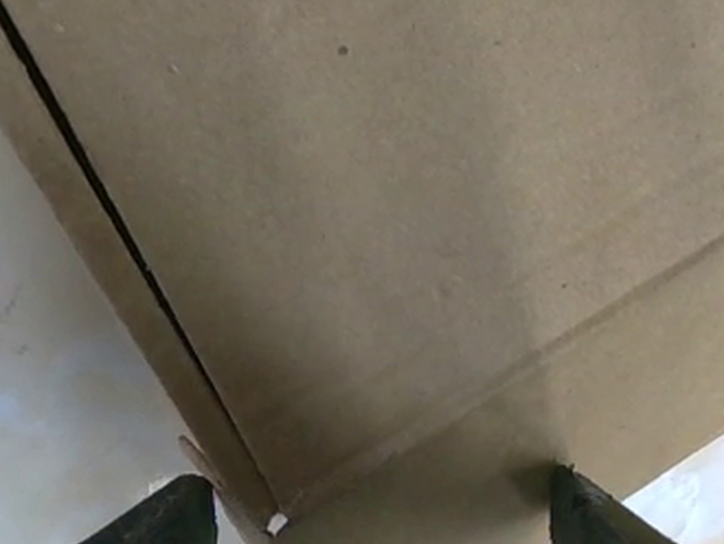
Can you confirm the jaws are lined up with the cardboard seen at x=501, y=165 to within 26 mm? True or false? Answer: False
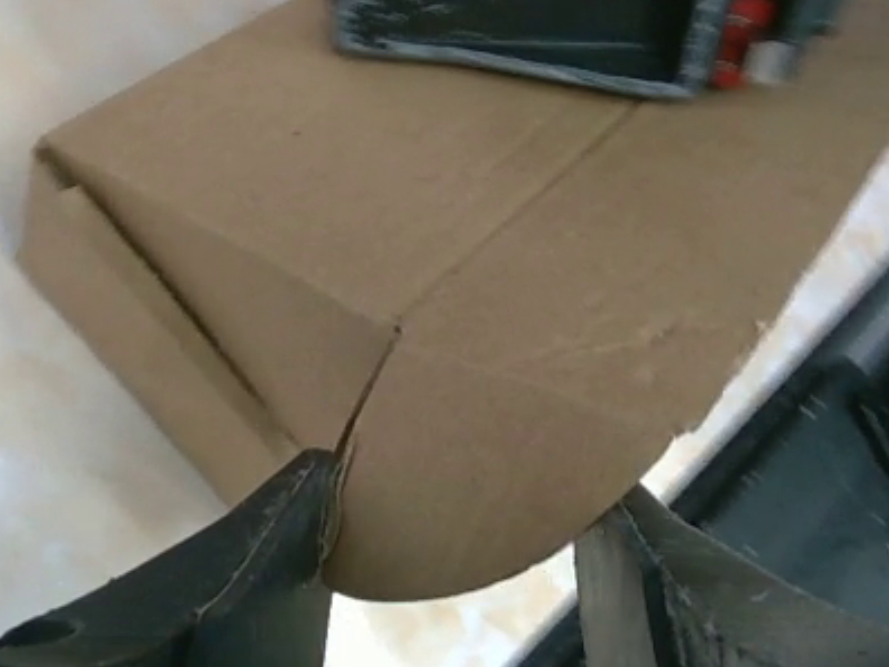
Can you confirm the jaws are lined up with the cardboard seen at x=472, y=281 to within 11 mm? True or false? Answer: False
